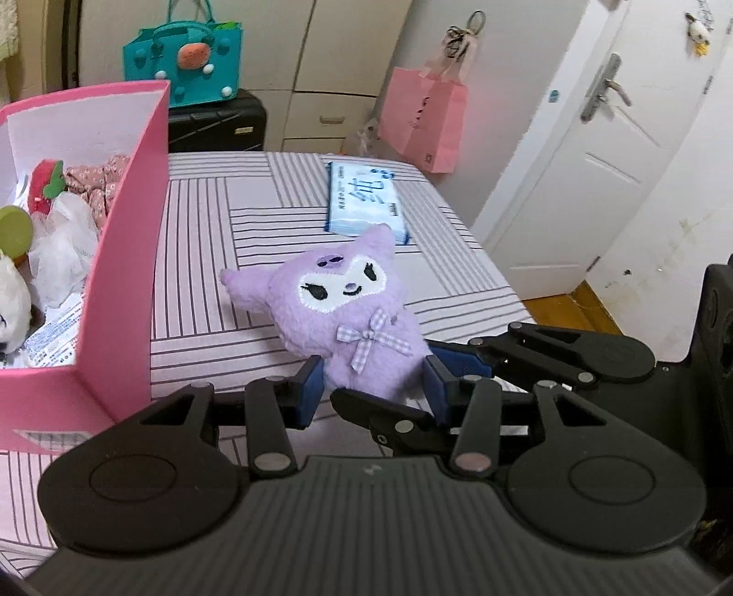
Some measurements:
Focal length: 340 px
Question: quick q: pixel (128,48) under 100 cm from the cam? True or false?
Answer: True.

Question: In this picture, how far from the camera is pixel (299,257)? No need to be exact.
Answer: Close to 18 cm.

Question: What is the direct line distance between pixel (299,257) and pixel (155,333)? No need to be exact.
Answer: ~12 cm

